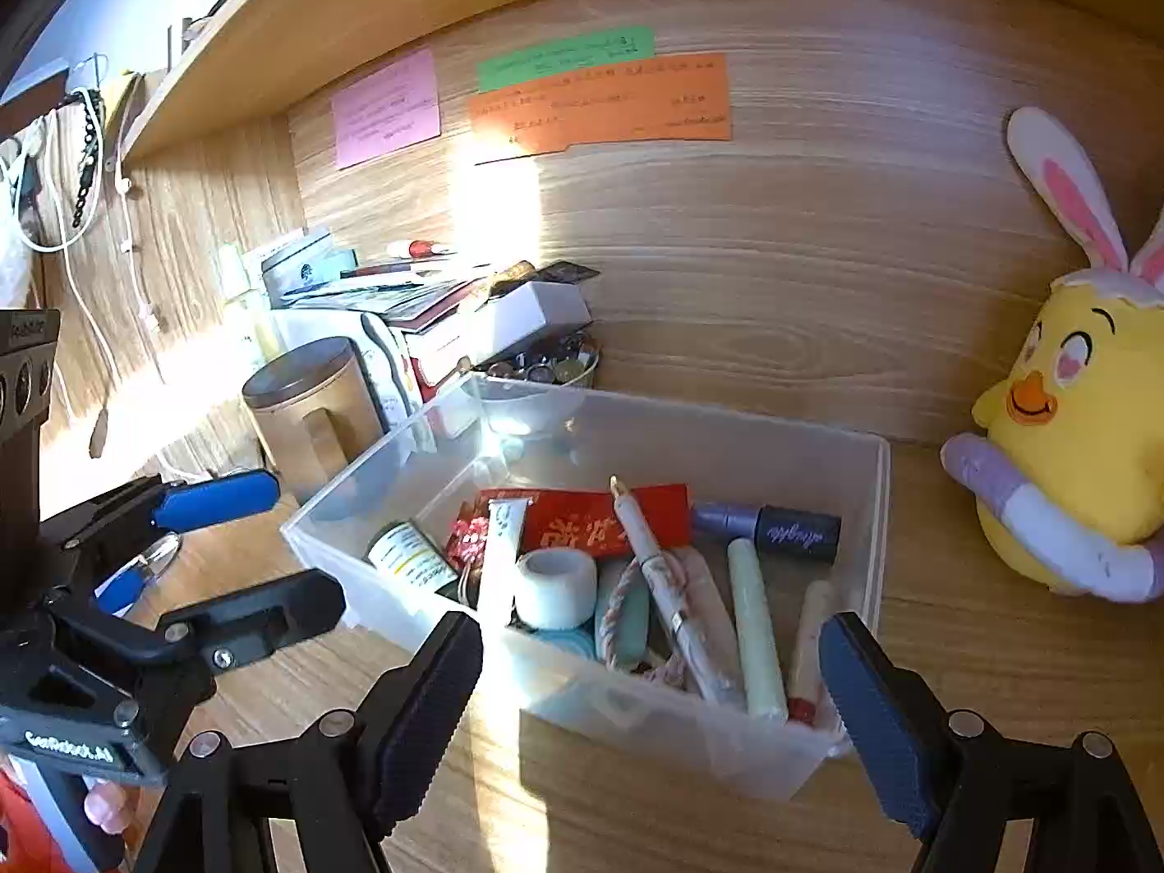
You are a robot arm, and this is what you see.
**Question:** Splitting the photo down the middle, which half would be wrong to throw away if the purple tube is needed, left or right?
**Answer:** right

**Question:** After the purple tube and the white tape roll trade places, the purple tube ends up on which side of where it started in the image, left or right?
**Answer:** left

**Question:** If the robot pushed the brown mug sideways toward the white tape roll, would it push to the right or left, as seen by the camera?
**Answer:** right

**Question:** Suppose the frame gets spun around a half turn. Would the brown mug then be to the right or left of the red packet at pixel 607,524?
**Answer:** right

